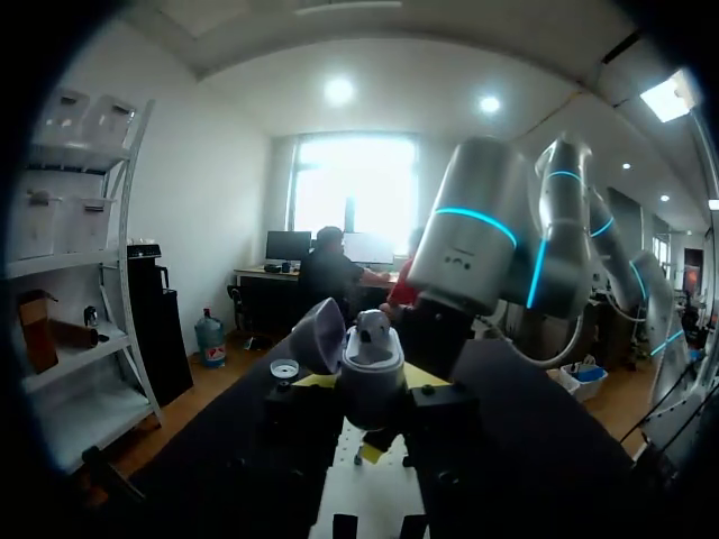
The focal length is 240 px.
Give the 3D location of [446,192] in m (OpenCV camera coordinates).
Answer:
(0.078, -0.084, 0.224)

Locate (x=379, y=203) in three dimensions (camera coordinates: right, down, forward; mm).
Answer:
(107, -850, 2744)

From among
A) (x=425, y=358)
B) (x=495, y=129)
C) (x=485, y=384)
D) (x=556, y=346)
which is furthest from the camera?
(x=495, y=129)

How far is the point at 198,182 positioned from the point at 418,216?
2.395m

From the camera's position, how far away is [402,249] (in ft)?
9.133

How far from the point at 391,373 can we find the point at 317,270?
174.8 cm

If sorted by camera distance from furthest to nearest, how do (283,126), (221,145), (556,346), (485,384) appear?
(283,126), (221,145), (556,346), (485,384)

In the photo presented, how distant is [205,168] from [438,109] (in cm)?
236.9

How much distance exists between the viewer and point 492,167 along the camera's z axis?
0.196m

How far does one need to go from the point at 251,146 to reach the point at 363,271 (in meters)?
2.008

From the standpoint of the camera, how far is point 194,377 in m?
1.325

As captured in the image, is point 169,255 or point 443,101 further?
point 443,101

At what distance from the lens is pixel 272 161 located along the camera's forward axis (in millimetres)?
2719

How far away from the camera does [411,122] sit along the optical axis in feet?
7.503

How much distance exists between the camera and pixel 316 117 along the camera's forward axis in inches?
88.33

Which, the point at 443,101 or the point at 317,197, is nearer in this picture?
the point at 443,101

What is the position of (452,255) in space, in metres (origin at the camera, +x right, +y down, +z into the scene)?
(0.072, -0.017, 0.199)

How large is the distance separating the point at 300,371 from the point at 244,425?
0.654 ft

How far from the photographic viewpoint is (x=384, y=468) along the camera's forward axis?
21.2 cm

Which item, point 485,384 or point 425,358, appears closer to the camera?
point 425,358

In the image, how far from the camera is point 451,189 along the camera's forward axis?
22.0 centimetres

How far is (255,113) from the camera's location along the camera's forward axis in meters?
2.003

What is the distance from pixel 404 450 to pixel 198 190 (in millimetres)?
2313
